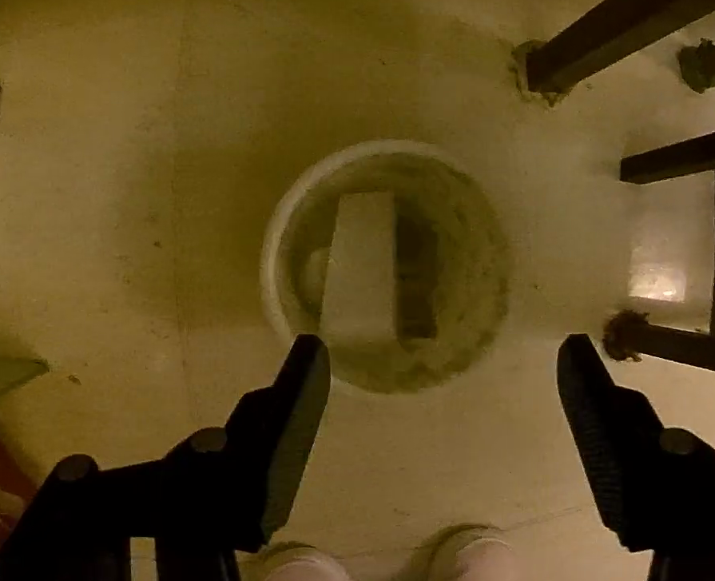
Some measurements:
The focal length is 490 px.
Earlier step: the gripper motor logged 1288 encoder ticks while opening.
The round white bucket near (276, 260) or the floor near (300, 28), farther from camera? floor
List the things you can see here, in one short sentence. I can see a round container, a pale boxy object and a rounded one inside it, dark furniture legs, black gripper fingers, two rounded toe tips and a pale floor.
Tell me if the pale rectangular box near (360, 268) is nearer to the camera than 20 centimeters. no
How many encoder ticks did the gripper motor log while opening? It logged 1288 encoder ticks.
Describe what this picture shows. Seen from above in dim yellowish light, a round pale container with a boxy object inside sits on the floor between two black gripper fingers, with dark furniture legs off to the right.
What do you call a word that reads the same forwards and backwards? It is called a palindrome.
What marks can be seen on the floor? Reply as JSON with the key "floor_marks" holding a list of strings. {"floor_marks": ["small dark specks", "faint straight lines"]}
